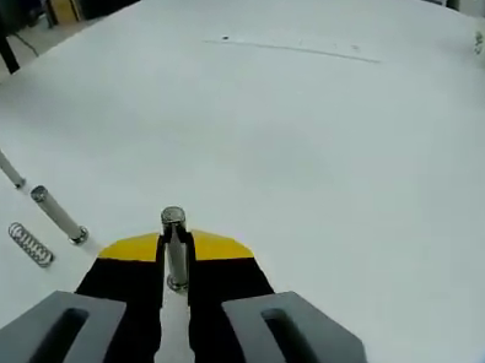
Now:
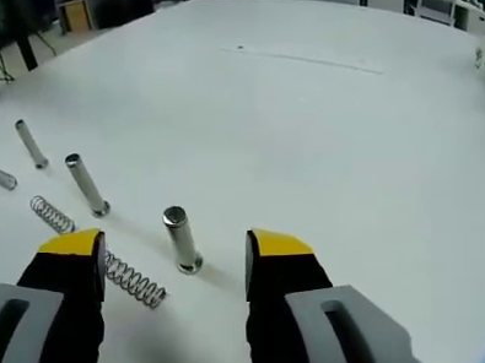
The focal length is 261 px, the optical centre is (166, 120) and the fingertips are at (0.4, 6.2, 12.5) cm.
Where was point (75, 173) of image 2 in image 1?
[44, 206]
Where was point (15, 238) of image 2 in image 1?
[1, 266]
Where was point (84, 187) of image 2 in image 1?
[55, 217]
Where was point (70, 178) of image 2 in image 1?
[40, 209]
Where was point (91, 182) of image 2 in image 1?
[62, 211]
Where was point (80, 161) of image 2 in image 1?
[47, 193]
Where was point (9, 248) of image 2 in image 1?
out of view
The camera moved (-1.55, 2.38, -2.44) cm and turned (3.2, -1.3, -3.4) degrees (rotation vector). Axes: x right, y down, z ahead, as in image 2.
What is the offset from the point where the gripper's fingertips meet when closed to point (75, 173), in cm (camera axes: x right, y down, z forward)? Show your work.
Match in image 1: (44, 206)
Lens distortion: too large to triangulate
Depth ≈ 17.2 cm
Right of the camera ≈ -6.4 cm
Down from the camera ≈ 3.7 cm
Offset = (right, down, depth) − fingertips = (-6.4, 3.7, 17.2) − (0.4, 6.2, 12.5) = (-6.8, -2.5, 4.7) cm
If I closed now, would that point be between the fingertips? no
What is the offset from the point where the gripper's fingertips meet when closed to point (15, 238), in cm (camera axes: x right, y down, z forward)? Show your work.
Match in image 1: (1, 266)
Lens distortion: too large to triangulate
Depth ≈ 18.4 cm
Right of the camera ≈ -13.3 cm
Down from the camera ≈ 10.4 cm
Offset = (right, down, depth) − fingertips = (-13.3, 10.4, 18.4) − (0.4, 6.2, 12.5) = (-13.7, 4.2, 5.9) cm
If I closed now, would that point be between the fingertips? no
